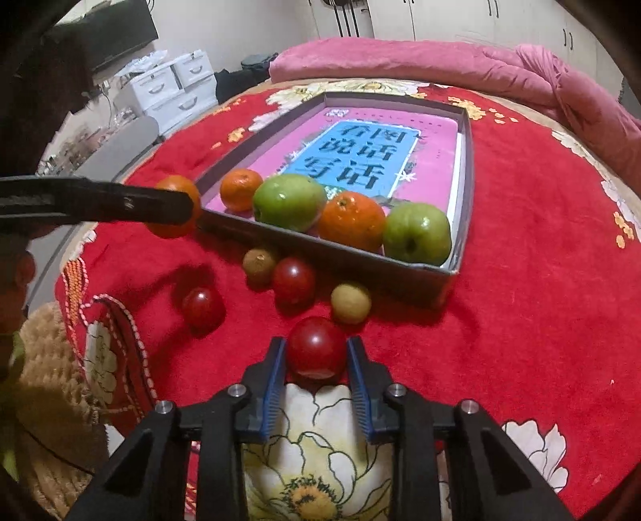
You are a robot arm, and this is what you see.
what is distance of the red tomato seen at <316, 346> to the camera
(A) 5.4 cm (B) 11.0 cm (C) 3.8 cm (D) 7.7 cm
B
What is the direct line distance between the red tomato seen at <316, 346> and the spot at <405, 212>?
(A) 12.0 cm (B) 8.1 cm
B
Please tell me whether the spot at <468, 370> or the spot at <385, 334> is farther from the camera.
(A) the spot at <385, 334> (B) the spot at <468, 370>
A
